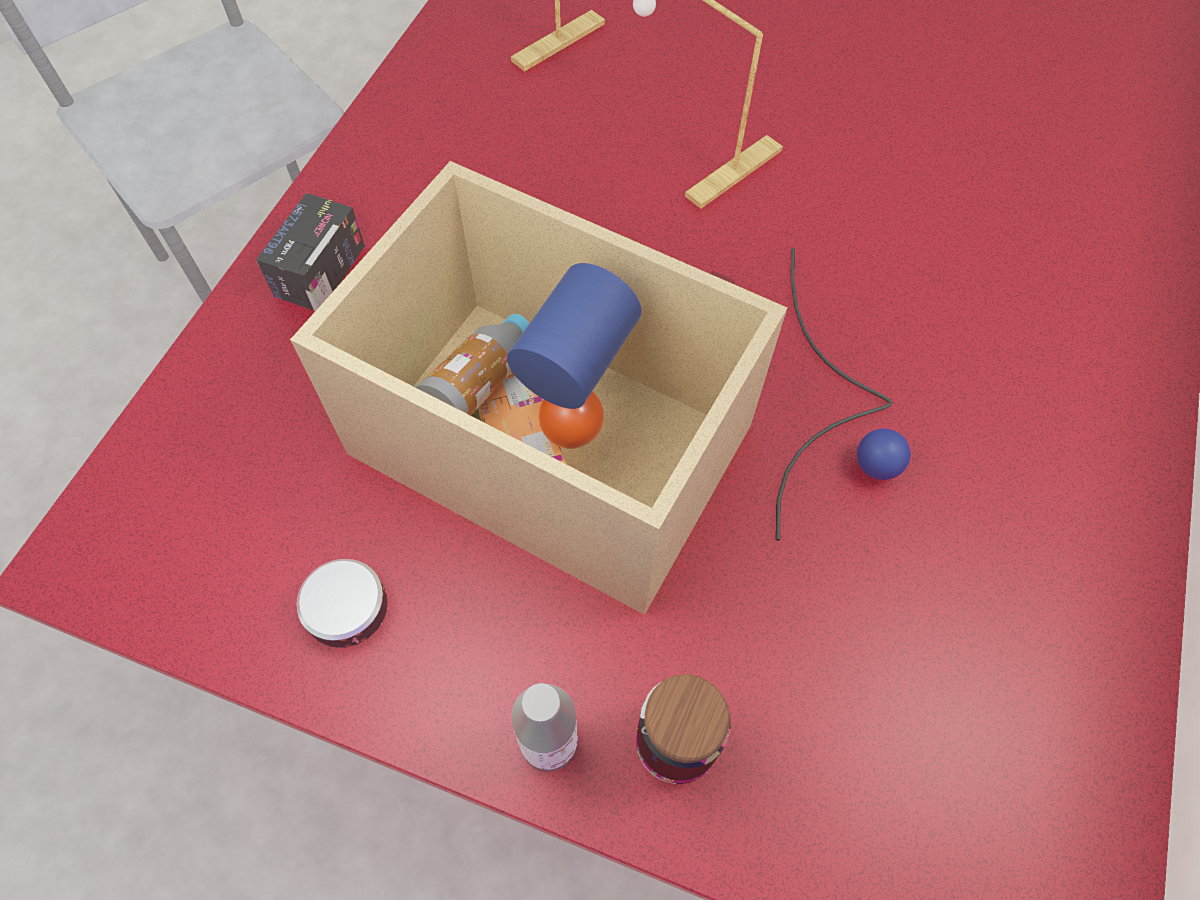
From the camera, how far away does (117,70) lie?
250.6 cm

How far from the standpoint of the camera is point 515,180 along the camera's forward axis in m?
1.220

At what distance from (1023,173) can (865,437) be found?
0.529 meters

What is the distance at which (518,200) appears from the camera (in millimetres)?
908

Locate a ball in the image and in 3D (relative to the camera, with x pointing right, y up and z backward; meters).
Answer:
(883, 454), at (0.303, -0.005, -0.963)

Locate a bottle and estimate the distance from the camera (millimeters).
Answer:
(475, 366), 900 millimeters

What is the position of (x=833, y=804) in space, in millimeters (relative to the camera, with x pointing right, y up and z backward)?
(219, -332, -843)

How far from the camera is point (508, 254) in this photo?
0.989 meters

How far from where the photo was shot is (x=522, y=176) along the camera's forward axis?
122.3 cm

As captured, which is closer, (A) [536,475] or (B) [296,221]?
(A) [536,475]

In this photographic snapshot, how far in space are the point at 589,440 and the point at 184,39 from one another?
2.346 metres

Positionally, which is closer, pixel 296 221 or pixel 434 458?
pixel 434 458

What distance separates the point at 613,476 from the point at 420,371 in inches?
10.30

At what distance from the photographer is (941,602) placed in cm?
93.9

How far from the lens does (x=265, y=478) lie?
1000mm

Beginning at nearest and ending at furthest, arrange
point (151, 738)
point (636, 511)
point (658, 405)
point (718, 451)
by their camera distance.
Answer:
point (636, 511) → point (718, 451) → point (658, 405) → point (151, 738)

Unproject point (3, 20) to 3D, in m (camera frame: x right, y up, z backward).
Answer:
(-1.067, 0.769, -1.613)

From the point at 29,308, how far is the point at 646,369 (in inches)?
69.90

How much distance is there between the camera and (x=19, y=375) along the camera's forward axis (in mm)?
2021
